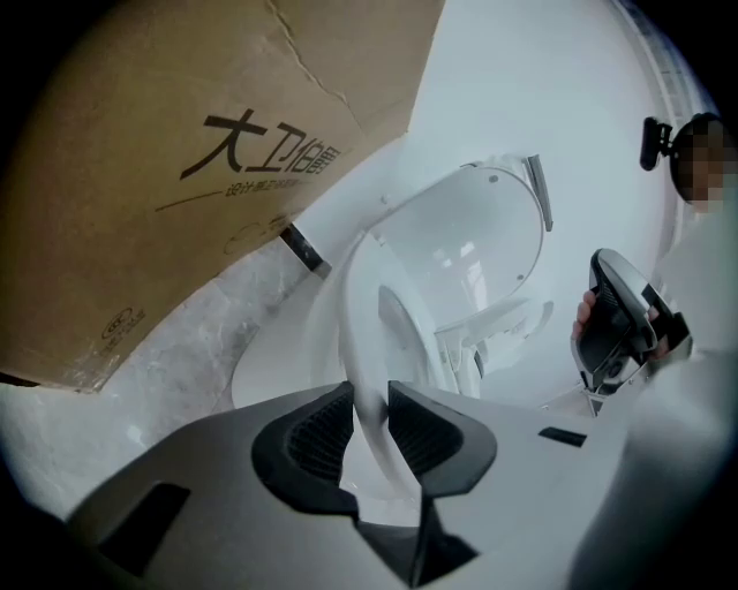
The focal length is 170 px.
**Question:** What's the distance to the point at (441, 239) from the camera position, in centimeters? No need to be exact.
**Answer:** Looks like 37 cm.

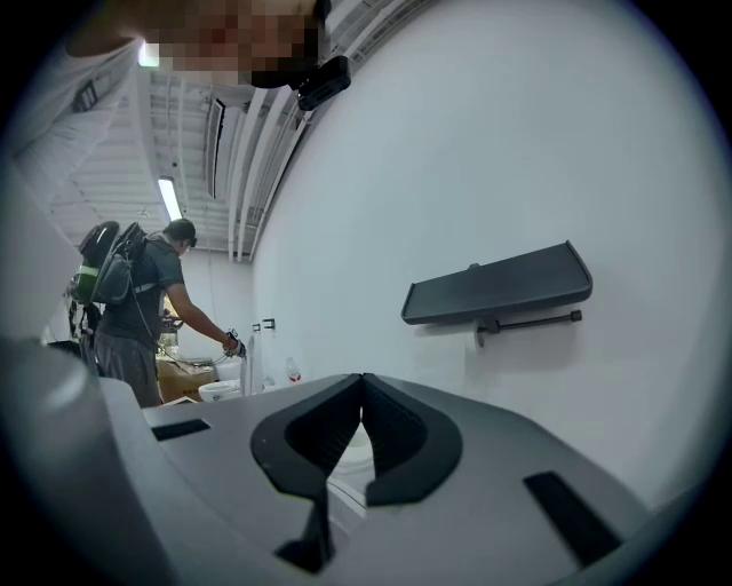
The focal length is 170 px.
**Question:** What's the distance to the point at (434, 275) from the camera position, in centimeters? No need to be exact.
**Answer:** Looks like 36 cm.

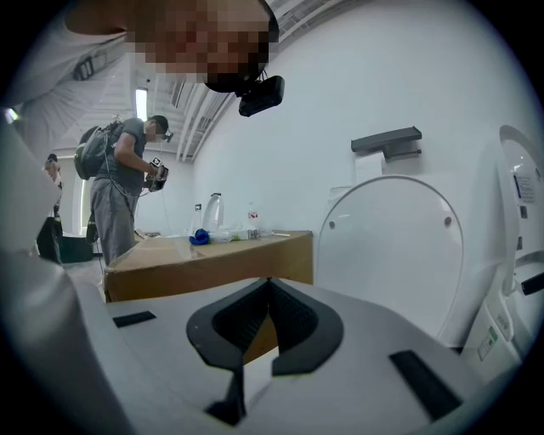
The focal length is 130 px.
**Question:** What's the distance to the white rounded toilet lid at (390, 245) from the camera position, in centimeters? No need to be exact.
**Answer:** Looks like 23 cm.

